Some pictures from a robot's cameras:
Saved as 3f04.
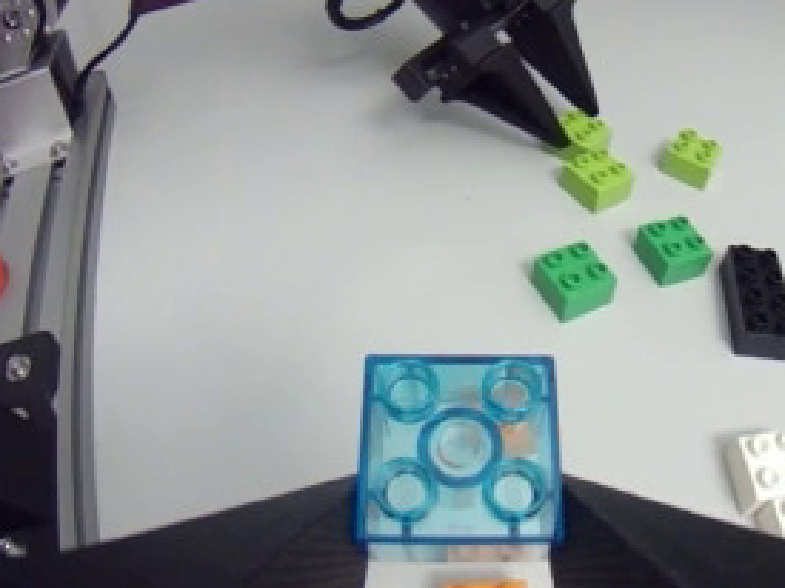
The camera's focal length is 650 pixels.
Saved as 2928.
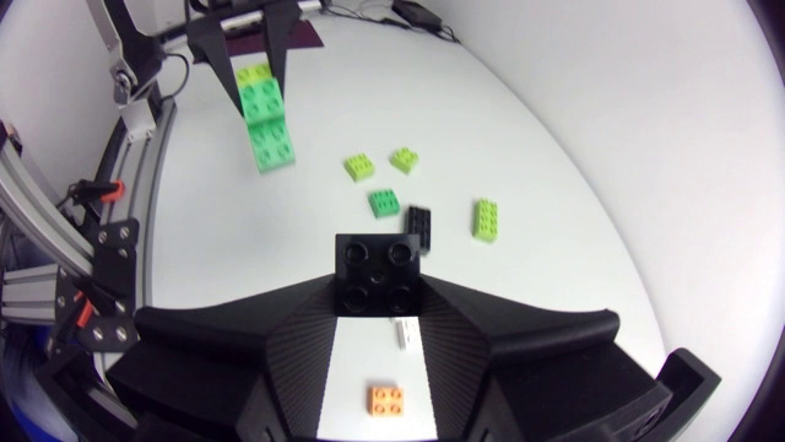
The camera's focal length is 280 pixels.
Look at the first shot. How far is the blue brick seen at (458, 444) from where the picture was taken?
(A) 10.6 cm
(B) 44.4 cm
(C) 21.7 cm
(A) 10.6 cm
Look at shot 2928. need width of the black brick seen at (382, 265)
3.1 cm.
